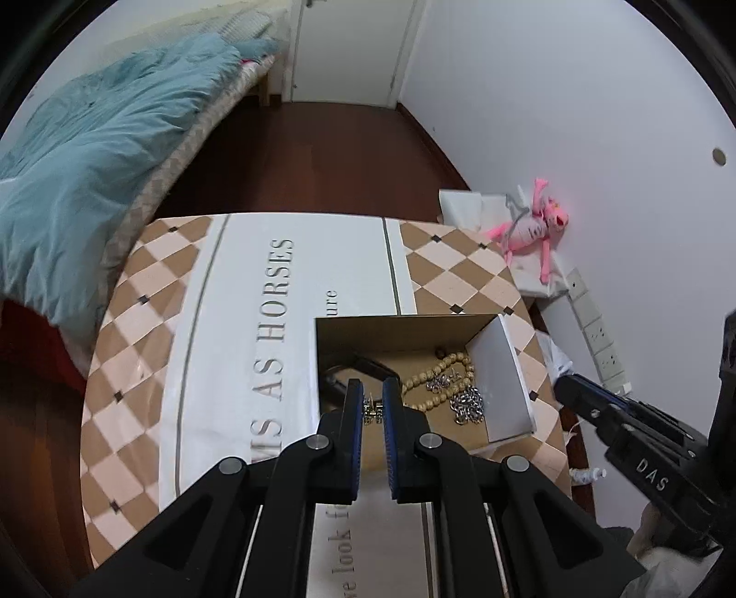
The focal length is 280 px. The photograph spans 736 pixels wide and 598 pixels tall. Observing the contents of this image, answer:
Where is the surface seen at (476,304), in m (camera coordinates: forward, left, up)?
(0.349, -0.139, 0.011)

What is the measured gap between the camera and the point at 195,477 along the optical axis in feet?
0.608

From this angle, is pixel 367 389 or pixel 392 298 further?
pixel 392 298

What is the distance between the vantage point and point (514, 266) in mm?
800

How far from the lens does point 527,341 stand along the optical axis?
333mm

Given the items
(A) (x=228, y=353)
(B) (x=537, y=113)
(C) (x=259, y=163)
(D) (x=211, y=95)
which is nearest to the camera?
(A) (x=228, y=353)

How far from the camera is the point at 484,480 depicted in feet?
0.208

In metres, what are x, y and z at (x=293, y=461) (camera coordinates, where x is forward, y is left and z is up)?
(0.061, 0.019, -0.037)

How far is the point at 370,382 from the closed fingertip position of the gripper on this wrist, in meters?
0.140

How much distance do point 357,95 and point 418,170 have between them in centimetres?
112.1

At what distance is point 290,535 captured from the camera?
4.0 centimetres

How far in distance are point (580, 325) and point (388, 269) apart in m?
0.719

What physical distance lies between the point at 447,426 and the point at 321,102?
2412 mm

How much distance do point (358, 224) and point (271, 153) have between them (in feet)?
3.968

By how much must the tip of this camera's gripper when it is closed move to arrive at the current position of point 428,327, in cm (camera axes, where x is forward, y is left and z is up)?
(12.4, -5.5, 2.1)

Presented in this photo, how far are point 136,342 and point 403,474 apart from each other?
1.032 ft

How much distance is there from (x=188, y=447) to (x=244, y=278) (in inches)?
7.70

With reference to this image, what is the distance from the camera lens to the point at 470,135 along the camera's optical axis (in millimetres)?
1126

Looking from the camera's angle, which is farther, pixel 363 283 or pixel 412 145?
pixel 412 145

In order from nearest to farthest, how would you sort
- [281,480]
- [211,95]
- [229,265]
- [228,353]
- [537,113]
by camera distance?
[281,480]
[228,353]
[229,265]
[211,95]
[537,113]

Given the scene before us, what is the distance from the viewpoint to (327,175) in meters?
1.197

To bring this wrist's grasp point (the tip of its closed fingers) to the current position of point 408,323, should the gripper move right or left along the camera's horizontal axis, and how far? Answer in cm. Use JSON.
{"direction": "right", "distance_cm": 3.4}

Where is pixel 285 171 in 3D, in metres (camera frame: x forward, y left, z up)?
(1.165, 0.392, 0.661)

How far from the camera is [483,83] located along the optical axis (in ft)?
2.985

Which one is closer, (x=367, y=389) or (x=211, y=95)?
(x=367, y=389)

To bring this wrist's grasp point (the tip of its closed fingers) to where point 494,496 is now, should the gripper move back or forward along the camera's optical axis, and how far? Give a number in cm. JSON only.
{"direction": "back", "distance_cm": 7.1}

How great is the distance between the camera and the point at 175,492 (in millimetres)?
171
